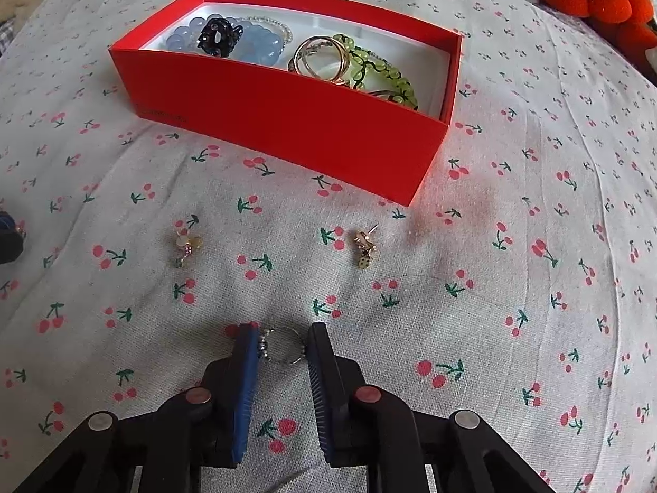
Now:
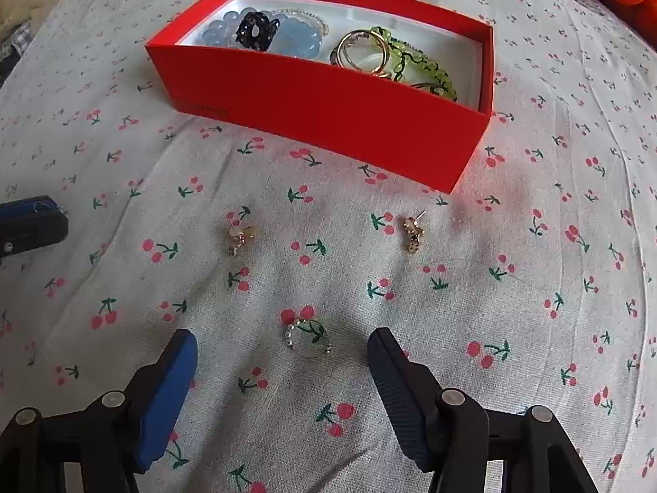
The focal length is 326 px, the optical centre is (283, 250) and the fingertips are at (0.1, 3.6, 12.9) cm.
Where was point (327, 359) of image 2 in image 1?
[270, 374]
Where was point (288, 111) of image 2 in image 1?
[243, 119]
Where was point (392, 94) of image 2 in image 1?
[347, 101]
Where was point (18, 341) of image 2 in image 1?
out of view
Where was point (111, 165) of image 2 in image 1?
[69, 169]
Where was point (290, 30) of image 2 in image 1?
[253, 37]
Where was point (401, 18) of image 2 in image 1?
[368, 27]
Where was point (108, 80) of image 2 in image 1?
[76, 83]
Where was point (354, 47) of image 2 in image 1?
[316, 55]
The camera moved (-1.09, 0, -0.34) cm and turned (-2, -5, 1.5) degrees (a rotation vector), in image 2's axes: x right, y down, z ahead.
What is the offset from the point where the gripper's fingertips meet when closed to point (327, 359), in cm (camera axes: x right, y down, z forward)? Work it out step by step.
Match in image 1: (270, 374)
Lens distortion: too large to triangulate
Estimated depth ≈ 11.8 cm
Right of the camera ≈ 1.7 cm
Down from the camera ≈ 4.1 cm
From the fingertips = (right, down, depth) − fingertips = (1.7, 4.1, 11.8) − (0.1, 3.6, 12.9) = (1.6, 0.5, -1.1) cm
Between the fingers? yes
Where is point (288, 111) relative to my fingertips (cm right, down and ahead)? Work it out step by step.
Match in image 1: (243, 119)
Lens distortion: too large to triangulate
Estimated depth ≈ 15.1 cm
Right of the camera ≈ 0.2 cm
Down from the camera ≈ -6.9 cm
From the fingertips = (right, down, depth) − fingertips = (0.2, -6.9, 15.1) − (0.1, 3.6, 12.9) = (0.1, -10.5, 2.2) cm
Between the fingers? no
